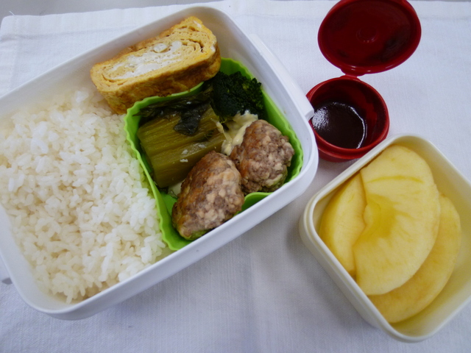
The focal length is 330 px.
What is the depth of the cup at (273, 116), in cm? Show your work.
Edges: (159, 224), (299, 140)
Physical span ≈ 10.7 cm
Span in pixels = sqrt((299 - 159)^2 + (224 - 140)^2) = 163 px
Distance from the camera = focal length * physical span / span in pixels = 330 * 10.7 / 163 = 21.7 cm
